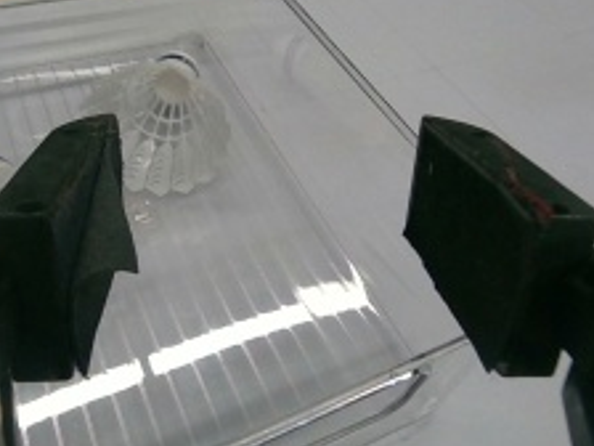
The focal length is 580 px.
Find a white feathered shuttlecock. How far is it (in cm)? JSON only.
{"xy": [165, 107], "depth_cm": 28.5}
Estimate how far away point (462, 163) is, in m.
0.094
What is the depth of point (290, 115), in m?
0.314
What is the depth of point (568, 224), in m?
0.077
